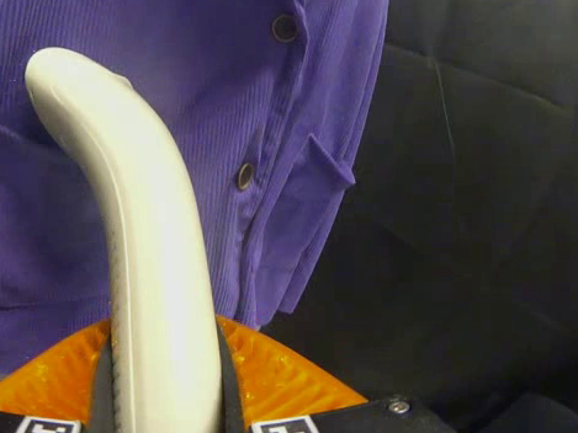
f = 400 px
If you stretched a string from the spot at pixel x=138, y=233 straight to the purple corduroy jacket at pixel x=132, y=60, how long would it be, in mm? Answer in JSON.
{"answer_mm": 146}
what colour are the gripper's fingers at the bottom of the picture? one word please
orange
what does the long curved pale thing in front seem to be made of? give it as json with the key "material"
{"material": "plastic"}
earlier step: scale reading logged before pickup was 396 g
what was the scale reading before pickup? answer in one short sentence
the scale read 396 g before pickup.
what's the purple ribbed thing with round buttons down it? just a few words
a corduroy jacket
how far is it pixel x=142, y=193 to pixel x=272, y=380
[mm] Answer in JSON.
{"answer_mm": 77}
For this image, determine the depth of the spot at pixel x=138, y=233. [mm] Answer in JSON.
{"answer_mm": 117}
